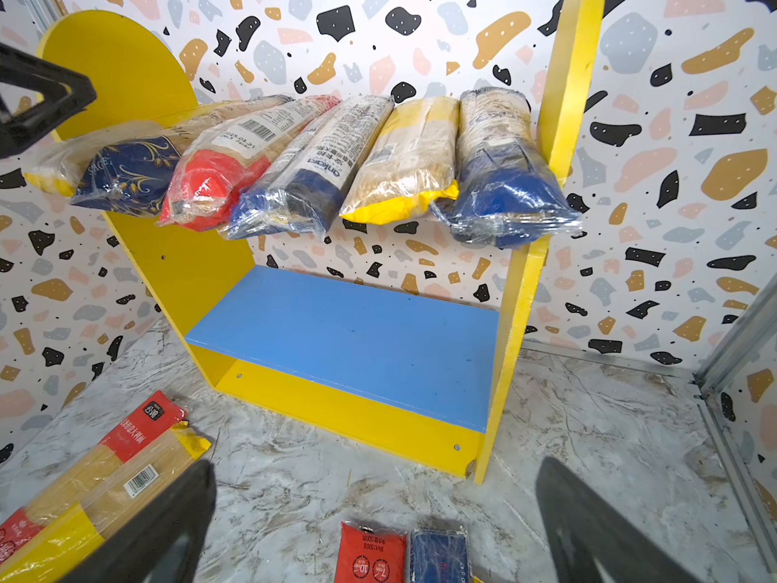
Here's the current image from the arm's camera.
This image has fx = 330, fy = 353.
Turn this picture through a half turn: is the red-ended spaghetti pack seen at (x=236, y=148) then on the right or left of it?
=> right
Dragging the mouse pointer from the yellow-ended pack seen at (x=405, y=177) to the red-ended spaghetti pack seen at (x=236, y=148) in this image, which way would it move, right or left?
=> left
